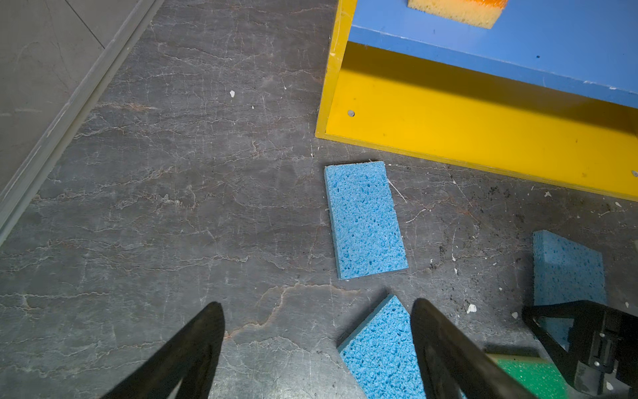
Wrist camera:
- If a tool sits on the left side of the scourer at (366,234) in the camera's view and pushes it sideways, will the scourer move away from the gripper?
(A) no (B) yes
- B
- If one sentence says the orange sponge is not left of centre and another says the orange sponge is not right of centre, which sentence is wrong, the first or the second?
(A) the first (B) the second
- B
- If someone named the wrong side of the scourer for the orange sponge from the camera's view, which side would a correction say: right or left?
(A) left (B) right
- B
